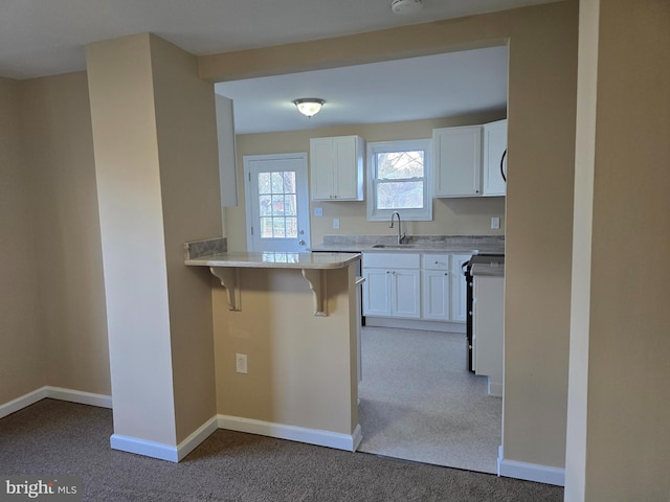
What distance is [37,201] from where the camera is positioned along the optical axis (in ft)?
9.93

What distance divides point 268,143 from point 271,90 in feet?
6.69

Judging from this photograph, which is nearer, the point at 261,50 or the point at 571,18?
the point at 571,18

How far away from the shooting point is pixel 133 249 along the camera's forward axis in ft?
7.54

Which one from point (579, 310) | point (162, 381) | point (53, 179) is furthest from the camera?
point (53, 179)

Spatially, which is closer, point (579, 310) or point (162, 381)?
point (579, 310)

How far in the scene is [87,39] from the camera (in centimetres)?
218

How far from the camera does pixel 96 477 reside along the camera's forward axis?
2.21m

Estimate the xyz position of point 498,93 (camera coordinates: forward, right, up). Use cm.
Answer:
(375, 142, 136)

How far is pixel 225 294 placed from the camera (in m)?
2.61

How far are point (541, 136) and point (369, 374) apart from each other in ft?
7.44

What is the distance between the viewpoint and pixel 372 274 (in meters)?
4.70

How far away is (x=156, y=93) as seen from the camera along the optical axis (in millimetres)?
2152

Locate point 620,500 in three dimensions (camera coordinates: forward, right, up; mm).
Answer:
(1212, 798, -698)

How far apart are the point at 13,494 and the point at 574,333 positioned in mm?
2564

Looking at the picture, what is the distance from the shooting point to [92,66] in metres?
2.25

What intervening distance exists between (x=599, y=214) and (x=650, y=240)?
0.46 ft

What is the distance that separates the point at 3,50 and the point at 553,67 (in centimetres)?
277

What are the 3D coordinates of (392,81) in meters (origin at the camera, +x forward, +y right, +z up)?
(3.25, 0.43, 1.28)

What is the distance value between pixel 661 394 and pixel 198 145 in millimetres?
2332

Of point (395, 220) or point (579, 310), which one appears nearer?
point (579, 310)

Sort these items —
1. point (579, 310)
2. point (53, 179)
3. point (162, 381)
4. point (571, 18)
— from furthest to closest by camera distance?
point (53, 179) → point (162, 381) → point (571, 18) → point (579, 310)

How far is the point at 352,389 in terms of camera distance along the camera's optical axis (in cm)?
244
